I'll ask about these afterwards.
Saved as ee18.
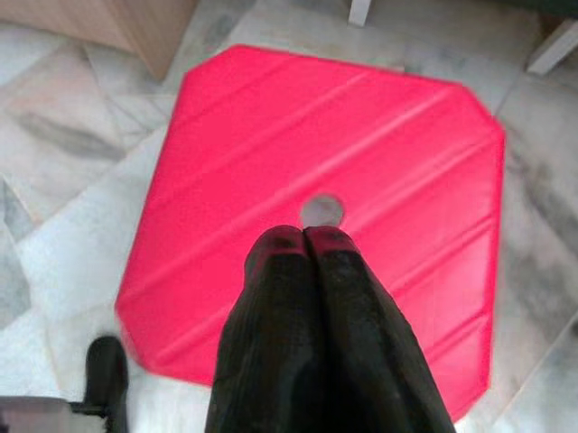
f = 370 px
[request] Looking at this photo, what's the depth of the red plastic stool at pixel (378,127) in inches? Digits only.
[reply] 11
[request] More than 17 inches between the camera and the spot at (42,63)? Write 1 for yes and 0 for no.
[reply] 1
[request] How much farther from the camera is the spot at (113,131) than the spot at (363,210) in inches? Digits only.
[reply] 19
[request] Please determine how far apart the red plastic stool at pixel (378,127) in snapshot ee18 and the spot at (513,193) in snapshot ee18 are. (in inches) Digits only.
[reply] 23
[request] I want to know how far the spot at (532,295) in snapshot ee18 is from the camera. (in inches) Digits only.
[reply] 27
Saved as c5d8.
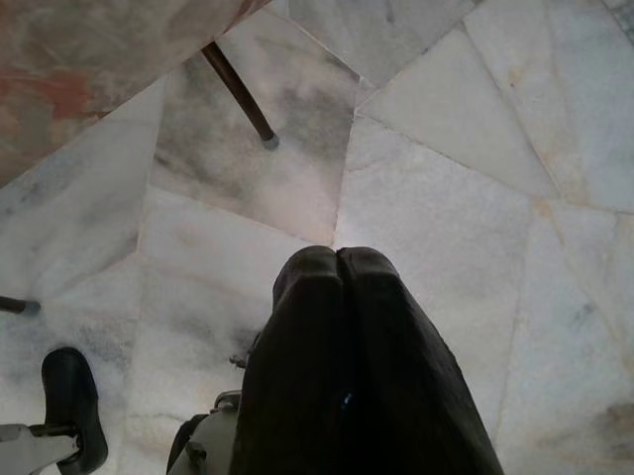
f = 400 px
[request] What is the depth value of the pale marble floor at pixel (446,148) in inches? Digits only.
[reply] 26
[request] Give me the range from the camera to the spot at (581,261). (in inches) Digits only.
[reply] 26
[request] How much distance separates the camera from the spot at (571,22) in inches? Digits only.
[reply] 27
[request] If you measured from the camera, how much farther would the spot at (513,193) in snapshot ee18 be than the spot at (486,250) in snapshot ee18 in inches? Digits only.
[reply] 18
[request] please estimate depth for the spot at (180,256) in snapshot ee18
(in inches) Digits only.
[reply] 10
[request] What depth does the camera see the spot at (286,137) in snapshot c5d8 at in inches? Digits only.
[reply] 26
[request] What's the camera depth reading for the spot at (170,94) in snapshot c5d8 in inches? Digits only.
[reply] 25
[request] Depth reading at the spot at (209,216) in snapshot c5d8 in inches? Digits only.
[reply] 25
